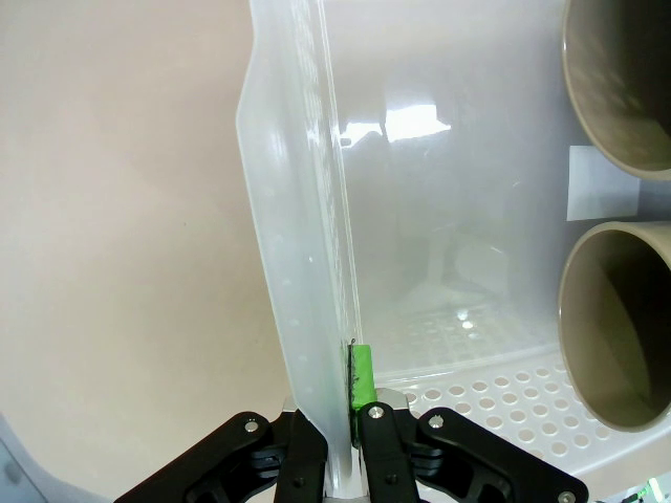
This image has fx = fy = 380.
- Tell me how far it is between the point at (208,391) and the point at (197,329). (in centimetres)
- 5.1cm
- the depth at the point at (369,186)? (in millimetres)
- 183mm
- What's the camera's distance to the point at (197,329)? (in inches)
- 8.8in
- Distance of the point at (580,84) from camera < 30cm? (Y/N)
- Y
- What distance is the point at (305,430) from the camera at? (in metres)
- 0.092m
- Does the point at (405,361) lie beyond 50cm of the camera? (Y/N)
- N
